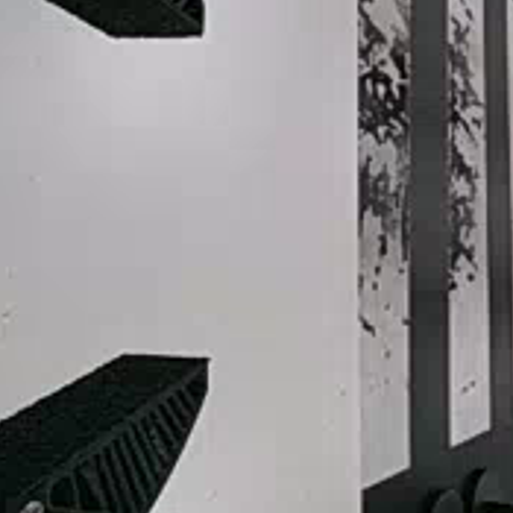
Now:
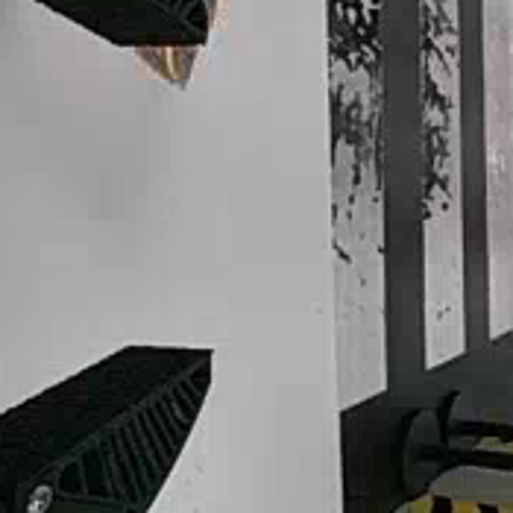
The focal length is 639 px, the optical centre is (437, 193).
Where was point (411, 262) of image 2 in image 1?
[436, 334]
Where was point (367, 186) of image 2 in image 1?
[393, 257]
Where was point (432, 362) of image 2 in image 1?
[457, 438]
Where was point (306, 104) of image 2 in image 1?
[336, 185]
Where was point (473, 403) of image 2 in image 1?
[499, 483]
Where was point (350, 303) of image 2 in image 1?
[374, 376]
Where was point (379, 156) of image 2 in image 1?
[405, 227]
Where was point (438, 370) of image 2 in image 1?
[463, 447]
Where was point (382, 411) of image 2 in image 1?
[405, 491]
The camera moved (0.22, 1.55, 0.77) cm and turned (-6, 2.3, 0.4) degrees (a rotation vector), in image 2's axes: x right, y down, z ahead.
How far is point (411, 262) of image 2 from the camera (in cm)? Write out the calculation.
In image 1: (436, 334)
Lens distortion: small
With the camera's turn undone = (436, 334) rotated by (6, -2.3, -0.4) degrees = (411, 265)
Disparity in y = 265 - 262 = 3 px, too small to triangulate
Depth ~ 252.1 cm
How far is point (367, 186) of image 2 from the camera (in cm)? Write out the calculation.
In image 1: (393, 257)
Lens distortion: small
With the camera's turn undone = (393, 257) rotated by (6, -2.3, -0.4) degrees = (368, 190)
Disparity in y = 190 - 186 = 4 px, too small to triangulate
Depth ~ 224.9 cm
